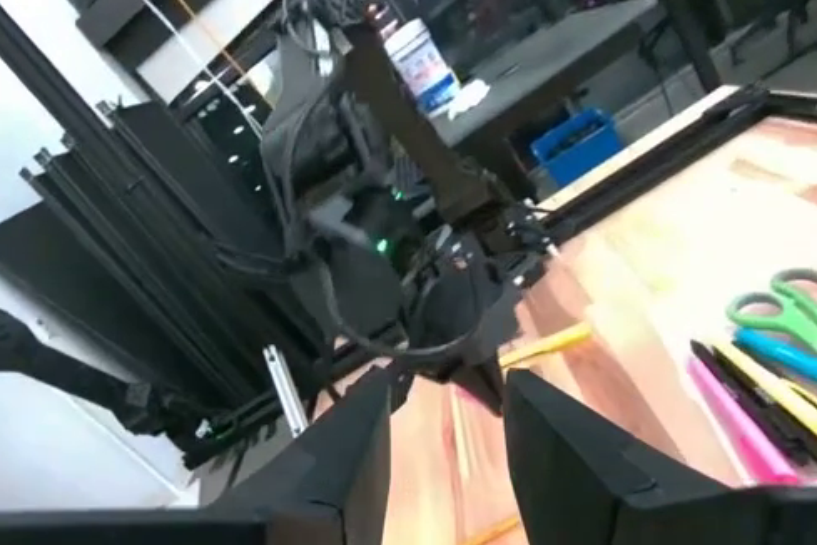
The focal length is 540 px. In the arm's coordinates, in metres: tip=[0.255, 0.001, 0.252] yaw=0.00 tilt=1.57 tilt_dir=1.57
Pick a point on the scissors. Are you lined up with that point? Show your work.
Scissors: at (811, 321)
Spot straight below the gripper: below the image
Offset right in the image ≈ 0.170 m
Offset up in the image ≈ 0.245 m
Image right, in the arm's axes = (cos(yaw), sin(yaw)) = (cos(0.00), sin(0.00)) = (1.000, 0.000)
Image up, in the arm's axes = (-sin(yaw), cos(yaw)) = (0.000, 1.000)
Move = offset right × image right + offset up × image up = 0.170 × (1.000, 0.000) + 0.245 × (0.000, 1.000) = (0.170, 0.245) m
Target = tip + move = (0.255, 0.001) + (0.170, 0.245) = (0.425, 0.246) m
Distance to move = √(0.170² + 0.245²) = 0.298 m
Lined up (within 0.02 m)? 0.298 ≥ 0.02, so no
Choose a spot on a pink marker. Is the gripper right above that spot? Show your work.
Pink marker: at (771, 467)
Spot straight below the gripper: below the image
Offset right in the image ≈ 0.083 m
Offset up in the image ≈ 0.166 m
Image right, in the arm's axes = (cos(yaw), sin(yaw)) = (cos(0.00), sin(0.00)) = (1.000, 0.000)
Image up, in the arm's axes = (-sin(yaw), cos(yaw)) = (0.000, 1.000)
Move = offset right × image right + offset up × image up = 0.083 × (1.000, 0.000) + 0.166 × (0.000, 1.000) = (0.083, 0.166) m
Target = tip + move = (0.255, 0.001) + (0.083, 0.166) = (0.338, 0.167) m
Distance to move = √(0.083² + 0.166²) = 0.186 m
Lined up (within 0.02 m)? 0.186 ≥ 0.02, so no
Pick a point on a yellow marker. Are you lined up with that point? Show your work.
Yellow marker: at (801, 403)
Spot straight below the gripper: below the image
Offset right in the image ≈ 0.121 m
Offset up in the image ≈ 0.189 m
Image right, in the arm's axes = (cos(yaw), sin(yaw)) = (cos(0.00), sin(0.00)) = (1.000, 0.000)
Image up, in the arm's axes = (-sin(yaw), cos(yaw)) = (0.000, 1.000)
Move = offset right × image right + offset up × image up = 0.121 × (1.000, 0.000) + 0.189 × (0.000, 1.000) = (0.121, 0.189) m
Target = tip + move = (0.255, 0.001) + (0.121, 0.189) = (0.376, 0.190) m
Distance to move = √(0.121² + 0.189²) = 0.224 m
Lined up (within 0.02 m)? 0.224 ≥ 0.02, so no
